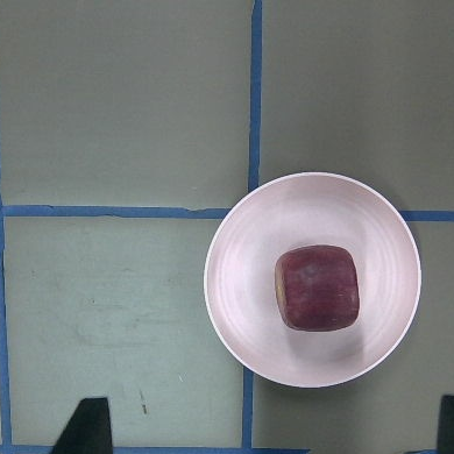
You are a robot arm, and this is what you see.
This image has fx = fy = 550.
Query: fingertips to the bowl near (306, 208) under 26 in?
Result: Yes.
